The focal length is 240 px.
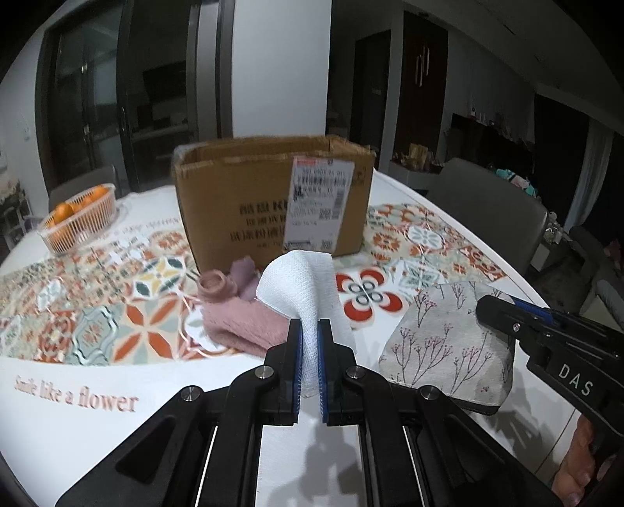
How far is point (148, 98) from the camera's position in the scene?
7.426 ft

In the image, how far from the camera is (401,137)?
226.0cm

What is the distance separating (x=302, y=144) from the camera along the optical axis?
360 millimetres

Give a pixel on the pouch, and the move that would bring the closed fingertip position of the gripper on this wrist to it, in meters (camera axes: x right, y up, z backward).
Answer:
(449, 343), offset (0.093, -0.017, -0.003)

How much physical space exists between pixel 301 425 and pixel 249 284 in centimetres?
17.6

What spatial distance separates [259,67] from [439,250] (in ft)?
4.574

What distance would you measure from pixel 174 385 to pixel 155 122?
154.14 inches

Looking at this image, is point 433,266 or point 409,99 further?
point 409,99

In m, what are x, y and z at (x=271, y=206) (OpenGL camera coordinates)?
(-0.043, 0.067, -0.266)

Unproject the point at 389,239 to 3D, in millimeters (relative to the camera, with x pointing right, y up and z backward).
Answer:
(139, 45, -396)

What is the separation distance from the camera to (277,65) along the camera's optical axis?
40.93 inches

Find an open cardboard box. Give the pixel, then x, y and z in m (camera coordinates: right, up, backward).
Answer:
(273,198), at (-0.040, 0.075, -0.260)

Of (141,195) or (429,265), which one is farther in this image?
(141,195)

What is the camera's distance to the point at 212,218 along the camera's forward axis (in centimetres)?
25.1

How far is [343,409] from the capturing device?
0.214ft

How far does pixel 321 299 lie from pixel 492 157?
3754 millimetres

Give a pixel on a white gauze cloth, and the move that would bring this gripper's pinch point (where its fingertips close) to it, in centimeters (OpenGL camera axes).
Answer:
(300, 284), offset (-0.5, 2.4, -0.7)

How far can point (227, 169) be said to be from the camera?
0.222 m

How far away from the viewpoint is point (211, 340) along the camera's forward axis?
22.7cm

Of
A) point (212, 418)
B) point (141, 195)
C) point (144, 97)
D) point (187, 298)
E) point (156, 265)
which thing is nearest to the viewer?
point (212, 418)

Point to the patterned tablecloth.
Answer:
[98,324]
